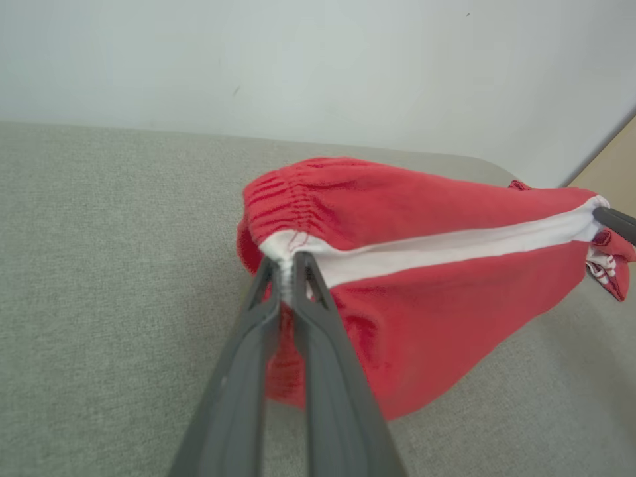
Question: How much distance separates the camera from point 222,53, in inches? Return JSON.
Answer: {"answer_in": 16.2}

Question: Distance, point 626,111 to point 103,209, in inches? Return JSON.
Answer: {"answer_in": 48.3}

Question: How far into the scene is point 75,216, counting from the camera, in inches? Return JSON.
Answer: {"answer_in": 7.4}

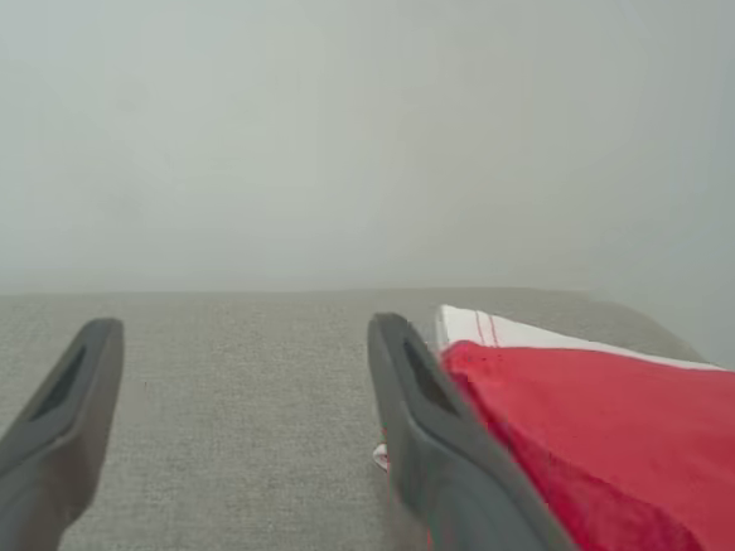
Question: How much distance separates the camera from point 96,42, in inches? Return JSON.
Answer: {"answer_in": 14.7}

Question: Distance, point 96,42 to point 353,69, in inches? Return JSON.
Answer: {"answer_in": 6.7}

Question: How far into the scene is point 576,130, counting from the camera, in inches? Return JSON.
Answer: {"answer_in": 18.5}

